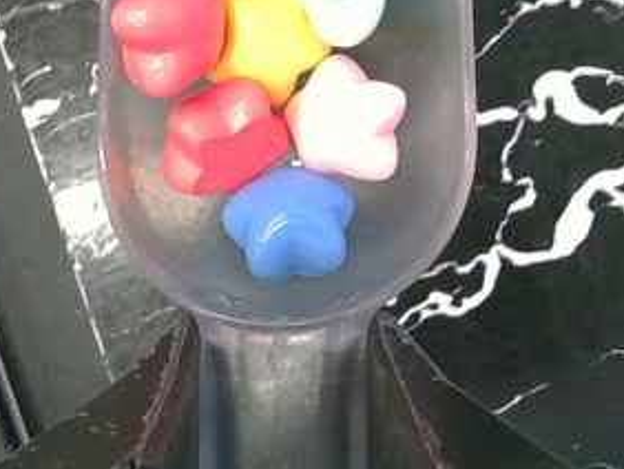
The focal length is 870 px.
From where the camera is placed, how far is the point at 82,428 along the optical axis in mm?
93

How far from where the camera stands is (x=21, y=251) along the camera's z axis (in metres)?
0.299

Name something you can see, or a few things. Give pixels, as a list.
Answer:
- clear plastic scoop (284, 425)

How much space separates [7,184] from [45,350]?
6.0 centimetres

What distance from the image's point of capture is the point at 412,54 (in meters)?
0.146

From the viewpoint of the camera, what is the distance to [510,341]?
31.6 centimetres

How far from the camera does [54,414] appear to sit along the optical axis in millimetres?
309

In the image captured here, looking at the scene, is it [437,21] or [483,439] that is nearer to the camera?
[483,439]

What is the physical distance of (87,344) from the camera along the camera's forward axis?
30.5 centimetres

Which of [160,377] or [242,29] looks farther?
[242,29]

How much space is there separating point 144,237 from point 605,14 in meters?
0.225

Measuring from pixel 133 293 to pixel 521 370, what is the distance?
0.466ft

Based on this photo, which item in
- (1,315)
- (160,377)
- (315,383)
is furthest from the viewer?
(1,315)

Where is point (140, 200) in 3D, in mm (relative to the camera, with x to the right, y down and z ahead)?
(-28, -6, 138)

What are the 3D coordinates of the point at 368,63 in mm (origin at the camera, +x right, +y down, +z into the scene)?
(10, -30, 150)

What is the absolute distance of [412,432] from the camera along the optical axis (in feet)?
0.305

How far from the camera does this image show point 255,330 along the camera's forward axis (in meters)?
0.133
